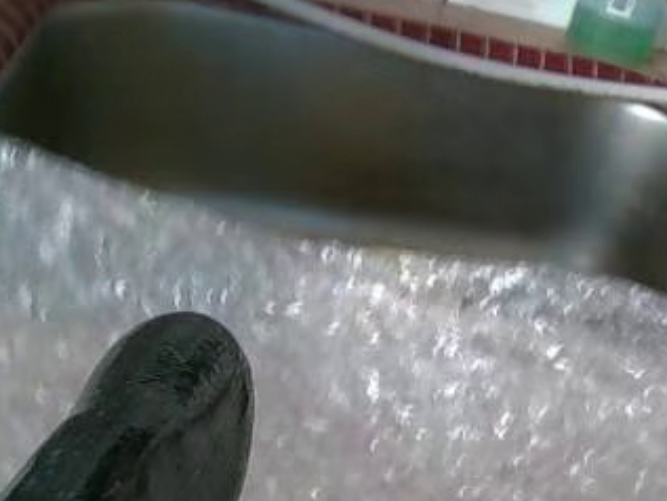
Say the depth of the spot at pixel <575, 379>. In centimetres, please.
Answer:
About 19.9 centimeters.
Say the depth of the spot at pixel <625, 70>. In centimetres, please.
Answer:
About 56.4 centimeters.
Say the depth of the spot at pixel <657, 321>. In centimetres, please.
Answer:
About 21.6 centimeters.
